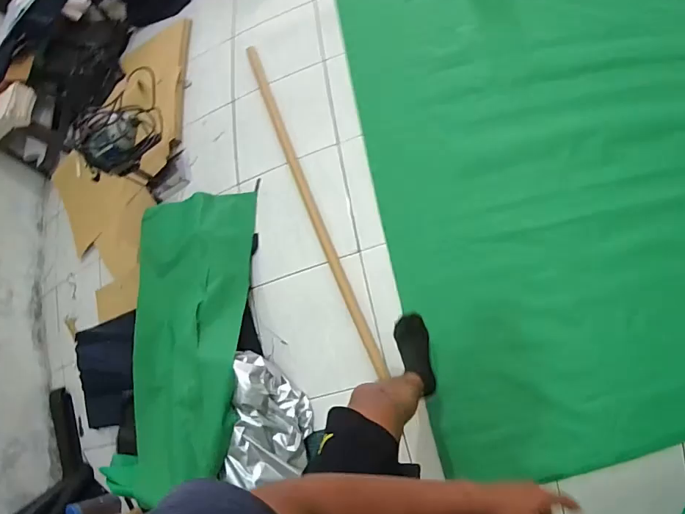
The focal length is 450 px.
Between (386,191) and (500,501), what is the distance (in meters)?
1.060

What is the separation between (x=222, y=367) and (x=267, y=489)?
972mm

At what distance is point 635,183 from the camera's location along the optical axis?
1102 mm

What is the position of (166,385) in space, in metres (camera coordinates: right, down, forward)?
(-0.558, 0.364, 1.276)

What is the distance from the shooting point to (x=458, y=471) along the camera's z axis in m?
1.124

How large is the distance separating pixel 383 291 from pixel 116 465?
109.8 centimetres

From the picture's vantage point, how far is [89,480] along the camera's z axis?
1.593m

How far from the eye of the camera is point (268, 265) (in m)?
1.510

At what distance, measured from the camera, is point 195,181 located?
1.687 m

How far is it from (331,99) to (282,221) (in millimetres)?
460

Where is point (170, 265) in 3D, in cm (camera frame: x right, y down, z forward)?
(-58.6, 0.9, 145.3)

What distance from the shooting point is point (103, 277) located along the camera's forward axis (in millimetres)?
1759

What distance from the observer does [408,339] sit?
1189 mm

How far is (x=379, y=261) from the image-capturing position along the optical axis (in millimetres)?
1350

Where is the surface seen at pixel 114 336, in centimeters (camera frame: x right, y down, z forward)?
(-98.3, 28.5, 172.0)

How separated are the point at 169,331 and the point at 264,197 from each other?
557mm

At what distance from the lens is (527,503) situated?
0.410 metres
